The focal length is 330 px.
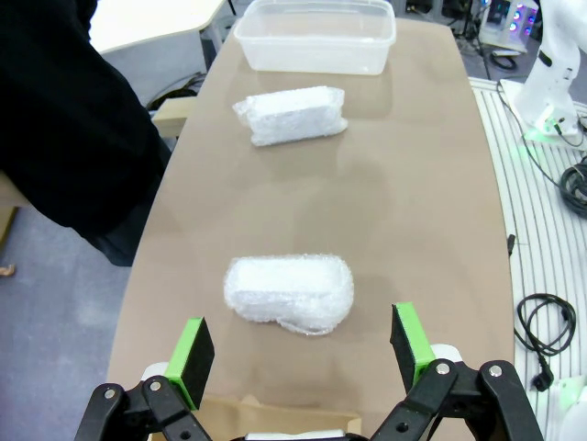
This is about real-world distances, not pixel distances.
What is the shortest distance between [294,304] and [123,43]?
3.280 ft

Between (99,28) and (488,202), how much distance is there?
1.38m

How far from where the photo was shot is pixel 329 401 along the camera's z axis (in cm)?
39.2

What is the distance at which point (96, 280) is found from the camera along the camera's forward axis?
4.996ft

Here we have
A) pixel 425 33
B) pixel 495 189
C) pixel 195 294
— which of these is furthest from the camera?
pixel 425 33

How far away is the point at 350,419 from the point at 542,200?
2.121 ft

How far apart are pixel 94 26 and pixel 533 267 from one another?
5.342ft

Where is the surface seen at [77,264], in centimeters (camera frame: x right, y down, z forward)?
(-123.7, 21.2, 157.8)

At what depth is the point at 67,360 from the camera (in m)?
1.34

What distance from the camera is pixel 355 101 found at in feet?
2.03

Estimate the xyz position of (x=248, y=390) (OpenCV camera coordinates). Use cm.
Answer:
(-6.7, 21.8, 40.6)

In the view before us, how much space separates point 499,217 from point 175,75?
7.423 ft

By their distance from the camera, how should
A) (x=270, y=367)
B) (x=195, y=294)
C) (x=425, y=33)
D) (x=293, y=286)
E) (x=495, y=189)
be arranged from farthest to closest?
(x=425, y=33)
(x=495, y=189)
(x=195, y=294)
(x=270, y=367)
(x=293, y=286)

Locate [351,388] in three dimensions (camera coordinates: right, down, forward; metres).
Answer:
(0.069, 0.211, 0.397)

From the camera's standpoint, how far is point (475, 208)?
496mm

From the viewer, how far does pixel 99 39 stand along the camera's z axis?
911 mm

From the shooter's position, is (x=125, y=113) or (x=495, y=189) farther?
(x=125, y=113)

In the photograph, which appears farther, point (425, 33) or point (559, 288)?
point (425, 33)

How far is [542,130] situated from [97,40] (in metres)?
1.44

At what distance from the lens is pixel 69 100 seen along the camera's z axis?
44.2 cm

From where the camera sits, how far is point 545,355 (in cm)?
46.6

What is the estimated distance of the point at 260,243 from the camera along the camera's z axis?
0.50 metres
